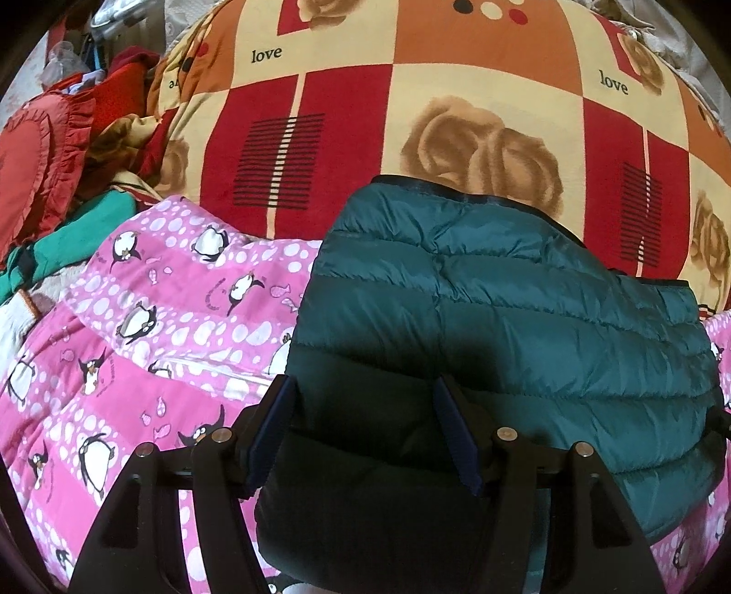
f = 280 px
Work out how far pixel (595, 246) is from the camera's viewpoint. ~25.7 cm.
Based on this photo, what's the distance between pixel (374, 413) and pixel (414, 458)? ~2.4 cm.
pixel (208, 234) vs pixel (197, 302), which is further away Pixel (208, 234).
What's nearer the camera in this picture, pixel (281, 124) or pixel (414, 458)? Pixel (414, 458).
